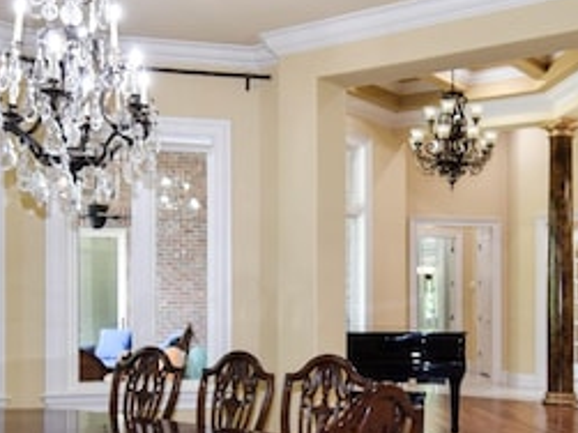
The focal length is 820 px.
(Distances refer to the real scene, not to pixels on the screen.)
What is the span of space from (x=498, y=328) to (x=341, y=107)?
5985 millimetres

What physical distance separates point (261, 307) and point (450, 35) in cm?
223

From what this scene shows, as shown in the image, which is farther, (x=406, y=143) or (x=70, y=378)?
(x=406, y=143)

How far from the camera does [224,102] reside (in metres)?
5.86

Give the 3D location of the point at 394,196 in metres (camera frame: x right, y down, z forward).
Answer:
(1.27, -0.22, 9.64)

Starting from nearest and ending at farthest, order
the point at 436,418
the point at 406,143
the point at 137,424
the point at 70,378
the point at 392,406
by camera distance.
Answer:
the point at 392,406, the point at 137,424, the point at 70,378, the point at 436,418, the point at 406,143

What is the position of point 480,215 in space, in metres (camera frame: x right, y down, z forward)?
(2.48, -0.01, 10.41)

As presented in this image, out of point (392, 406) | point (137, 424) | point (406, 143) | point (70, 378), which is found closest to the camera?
point (392, 406)

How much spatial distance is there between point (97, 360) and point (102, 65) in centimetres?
274

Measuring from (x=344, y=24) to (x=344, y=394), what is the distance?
2561 millimetres

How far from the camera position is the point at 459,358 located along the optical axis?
22.5ft

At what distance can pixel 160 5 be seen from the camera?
5049 mm

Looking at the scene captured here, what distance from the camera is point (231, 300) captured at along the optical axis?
5.68m

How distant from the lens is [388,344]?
6.87 m

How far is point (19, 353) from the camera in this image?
5450mm

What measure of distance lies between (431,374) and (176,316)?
90.7 inches

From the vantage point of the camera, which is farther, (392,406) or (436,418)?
(436,418)

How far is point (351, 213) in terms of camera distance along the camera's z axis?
9.16 m

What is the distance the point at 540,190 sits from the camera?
1019 cm

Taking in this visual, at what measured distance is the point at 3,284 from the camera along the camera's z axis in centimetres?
541

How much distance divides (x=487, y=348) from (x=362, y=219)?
295 centimetres

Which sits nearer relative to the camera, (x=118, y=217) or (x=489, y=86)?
(x=118, y=217)

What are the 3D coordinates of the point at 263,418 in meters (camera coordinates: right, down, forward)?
(-0.11, 0.91, 3.66)
